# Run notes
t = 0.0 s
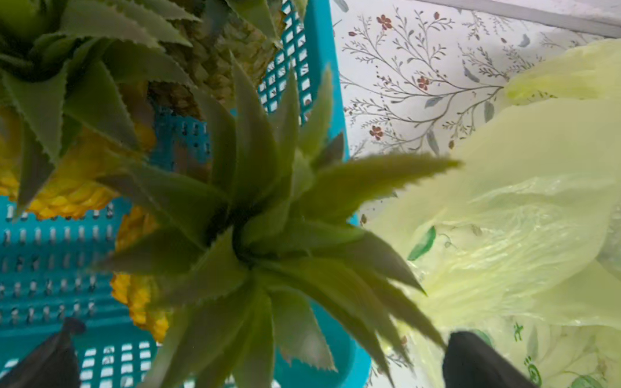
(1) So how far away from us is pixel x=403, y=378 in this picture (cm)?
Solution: 34.5
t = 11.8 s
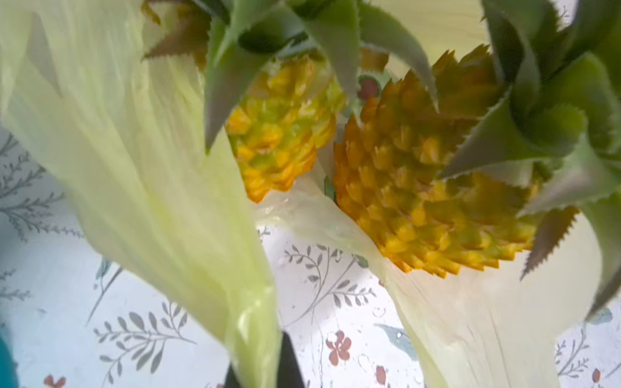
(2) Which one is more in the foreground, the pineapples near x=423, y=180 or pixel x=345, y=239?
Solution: pineapples near x=423, y=180
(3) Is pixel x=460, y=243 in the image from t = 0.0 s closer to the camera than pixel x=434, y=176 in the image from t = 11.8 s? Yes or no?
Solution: no
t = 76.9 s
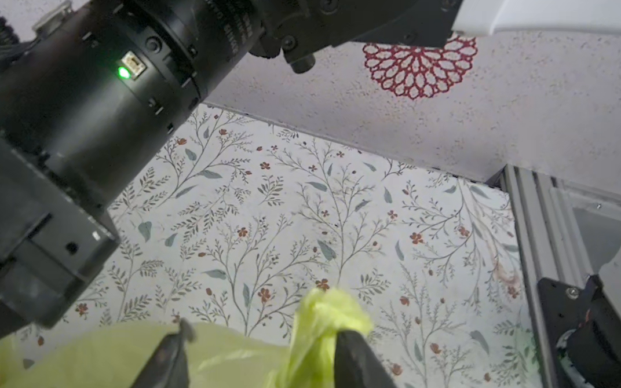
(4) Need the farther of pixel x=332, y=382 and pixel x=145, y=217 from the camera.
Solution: pixel x=145, y=217
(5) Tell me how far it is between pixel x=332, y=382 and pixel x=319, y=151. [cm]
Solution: 57.6
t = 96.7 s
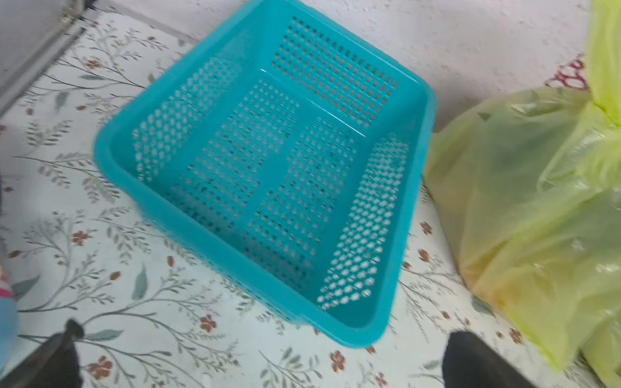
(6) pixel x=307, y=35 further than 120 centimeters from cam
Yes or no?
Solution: no
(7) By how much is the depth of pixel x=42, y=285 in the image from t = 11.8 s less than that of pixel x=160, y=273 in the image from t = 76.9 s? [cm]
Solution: 27.7
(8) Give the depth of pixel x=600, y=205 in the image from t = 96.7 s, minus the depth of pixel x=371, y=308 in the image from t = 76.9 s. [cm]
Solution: -17.2
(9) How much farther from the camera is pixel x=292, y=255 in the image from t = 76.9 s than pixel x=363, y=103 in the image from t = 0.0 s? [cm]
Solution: 16.0
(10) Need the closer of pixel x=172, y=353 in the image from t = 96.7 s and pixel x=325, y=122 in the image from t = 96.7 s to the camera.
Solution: pixel x=172, y=353 in the image from t = 96.7 s
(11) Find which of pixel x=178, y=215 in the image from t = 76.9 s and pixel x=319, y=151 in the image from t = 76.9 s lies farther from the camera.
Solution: pixel x=319, y=151 in the image from t = 76.9 s
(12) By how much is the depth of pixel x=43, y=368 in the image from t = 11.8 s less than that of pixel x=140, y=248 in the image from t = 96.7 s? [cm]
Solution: 15.6
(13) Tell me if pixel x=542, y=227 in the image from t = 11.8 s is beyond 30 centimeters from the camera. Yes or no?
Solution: no
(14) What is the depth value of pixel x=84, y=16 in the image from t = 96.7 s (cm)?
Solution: 48.5
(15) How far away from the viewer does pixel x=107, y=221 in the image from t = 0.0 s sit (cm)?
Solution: 27.0
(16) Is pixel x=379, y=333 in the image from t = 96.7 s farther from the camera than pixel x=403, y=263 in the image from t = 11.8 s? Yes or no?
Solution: yes
